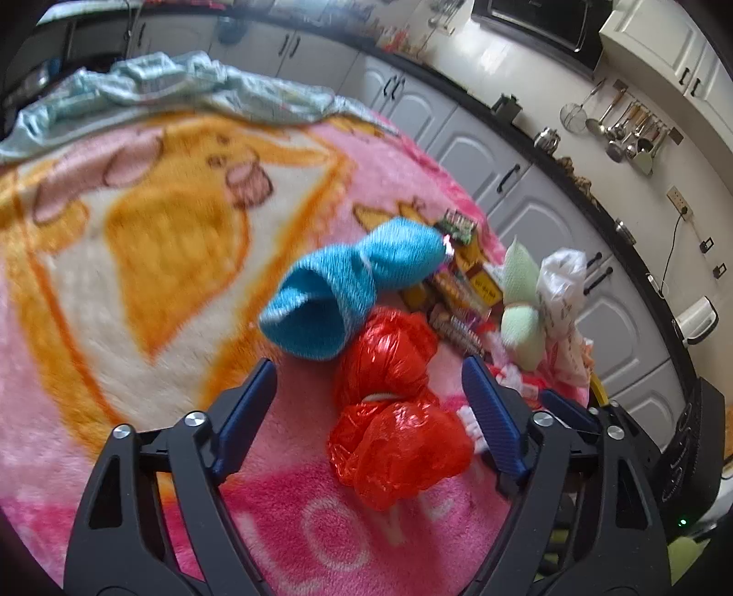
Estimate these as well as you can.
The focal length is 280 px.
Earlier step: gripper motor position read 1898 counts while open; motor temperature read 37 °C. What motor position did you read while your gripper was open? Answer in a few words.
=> 1898 counts
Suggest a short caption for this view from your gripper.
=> Gripper over bundles on a patterned blanket
How far from the camera would you say the crumpled red plastic bag at pixel <394, 413> is?
=> It's 108 mm away.
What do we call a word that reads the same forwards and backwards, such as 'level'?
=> A word that reads the same in both directions is called a palindrome.
am i right that the white plastic bag at pixel <564, 284> is further from camera than the blue knitted sleeve at pixel <348, 284>
=> Yes
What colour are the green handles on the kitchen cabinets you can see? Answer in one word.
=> Black
Determine whether the pale blue cloth at pixel <183, 87> is located at a distance greater than 620 mm from the camera.
=> No
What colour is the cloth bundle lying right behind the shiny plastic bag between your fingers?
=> The cloth bundle is bright blue.
